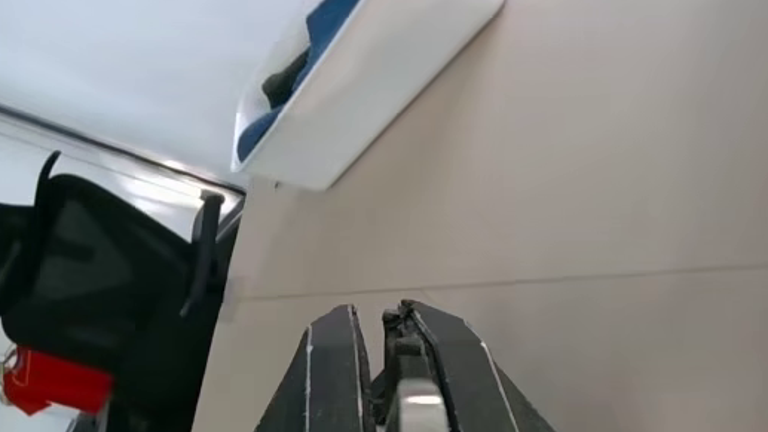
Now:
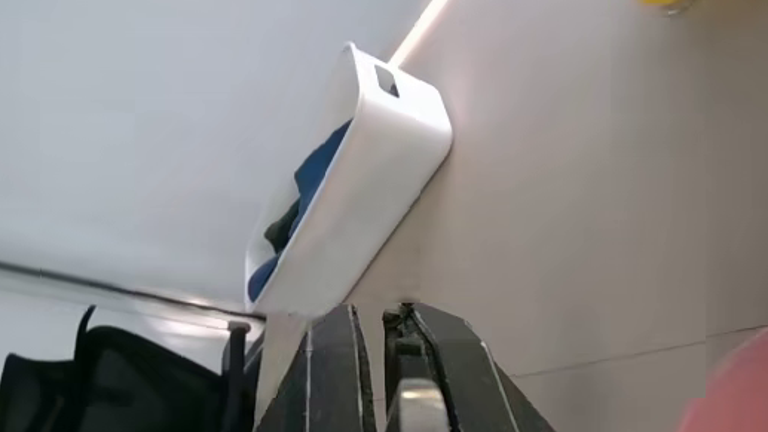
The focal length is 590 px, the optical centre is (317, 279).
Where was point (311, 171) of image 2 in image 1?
[327, 16]
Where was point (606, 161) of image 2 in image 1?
[715, 31]
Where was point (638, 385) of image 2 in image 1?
[707, 304]
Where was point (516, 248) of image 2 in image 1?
[569, 131]
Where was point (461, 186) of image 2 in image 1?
[507, 52]
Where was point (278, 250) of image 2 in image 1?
[276, 106]
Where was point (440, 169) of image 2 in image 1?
[483, 31]
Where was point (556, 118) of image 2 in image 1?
out of view
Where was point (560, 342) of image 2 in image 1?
[610, 244]
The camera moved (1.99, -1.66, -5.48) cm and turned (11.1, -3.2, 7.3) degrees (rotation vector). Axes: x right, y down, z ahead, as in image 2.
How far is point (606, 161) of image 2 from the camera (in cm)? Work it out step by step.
Same point in image 1: (715, 31)
Lens distortion: small
Corrected for the turn = (715, 31) rotated by (-11.1, 3.2, -7.3) degrees = (708, 102)
Disparity in x = 708 − 606 = 102 px
Pixels from centre = 708 − 317 = 391 px
Depth = (focal length × move right − pixels from centre × move ahead) ÷ disparity = (590 × 1.99 − 391 × (-5.48)) ÷ 102 = (1174.1 − (-2142.68)) ÷ 102 = 3316.78 ÷ 102 = 32.5 cm
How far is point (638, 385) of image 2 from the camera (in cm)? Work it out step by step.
Same point in image 1: (707, 304)
Lens distortion: small
Corrected for the turn = (707, 304) rotated by (-11.1, 3.2, -7.3) degrees = (772, 368)
Disparity in x = 772 − 638 = 134 px
Pixels from centre = 772 − 317 = 455 px
Depth = (focal length × move right − pixels from centre × move ahead) ÷ disparity = (590 × 1.99 − 455 × (-5.48)) ÷ 134 = (1174.1 − (-2493.4)) ÷ 134 = 3667.5 ÷ 134 = 27.4 cm
